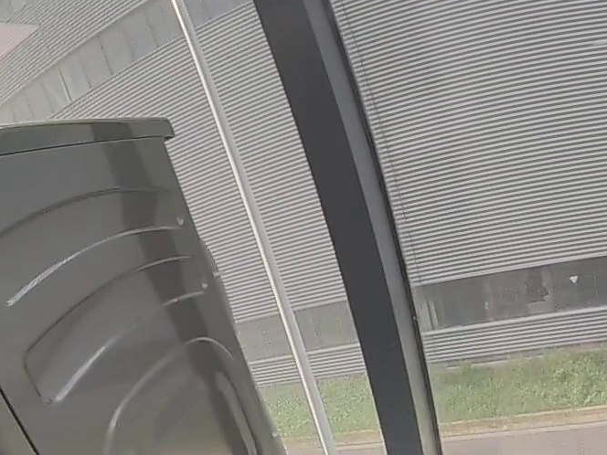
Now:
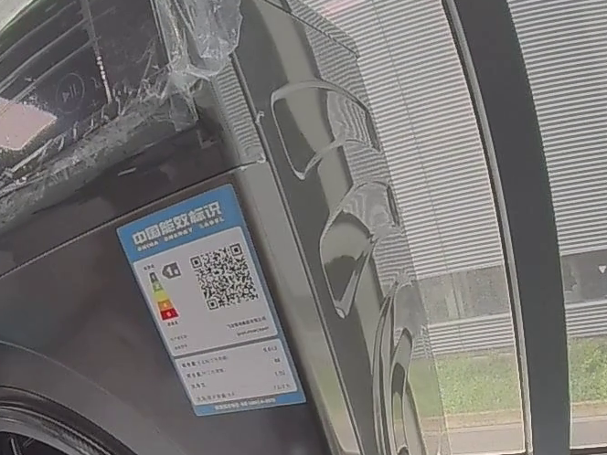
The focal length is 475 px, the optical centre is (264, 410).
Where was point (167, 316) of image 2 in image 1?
out of view
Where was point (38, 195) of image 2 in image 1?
out of view
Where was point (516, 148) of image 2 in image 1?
[343, 201]
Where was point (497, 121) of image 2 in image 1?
[324, 177]
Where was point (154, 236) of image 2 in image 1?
out of view
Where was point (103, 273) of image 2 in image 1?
out of view
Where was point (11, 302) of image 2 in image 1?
out of view
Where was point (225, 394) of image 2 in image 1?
out of view
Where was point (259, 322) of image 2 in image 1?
out of view
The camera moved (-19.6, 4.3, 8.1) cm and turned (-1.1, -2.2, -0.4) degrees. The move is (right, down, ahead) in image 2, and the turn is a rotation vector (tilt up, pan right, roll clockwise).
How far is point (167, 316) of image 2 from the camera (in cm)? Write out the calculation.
In image 1: out of view, so can't triangulate
Depth by eye ≈ 23.8 cm
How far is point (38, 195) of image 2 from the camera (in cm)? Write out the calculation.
In image 1: out of view, so can't triangulate
Depth by eye ≈ 22.1 cm
